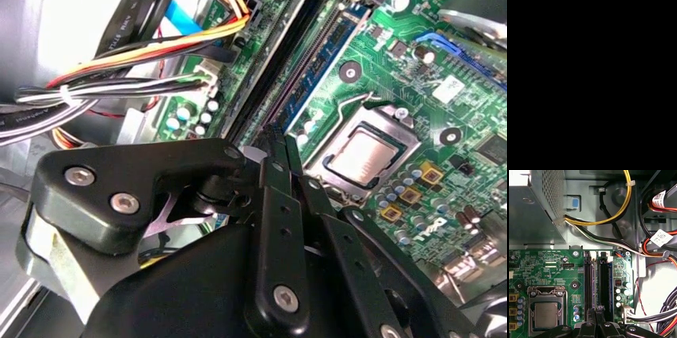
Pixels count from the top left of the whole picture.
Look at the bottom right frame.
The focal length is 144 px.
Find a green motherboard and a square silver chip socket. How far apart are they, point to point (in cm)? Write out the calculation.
Green motherboard: pixel (543, 260), depth ≈ 19.8 cm
Square silver chip socket: pixel (545, 314), depth ≈ 18.7 cm
Gap in the image plane ≈ 7.1 cm
Depth gap = 19.8 - 18.7 = 1.1 cm
Straight-line distance = √(gap in the image plane² + depth gap²) = √(7.1² + 1.1²) = 7.2 cm
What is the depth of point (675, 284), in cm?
21.8
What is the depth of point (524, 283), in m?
0.19
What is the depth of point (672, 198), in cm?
14.8
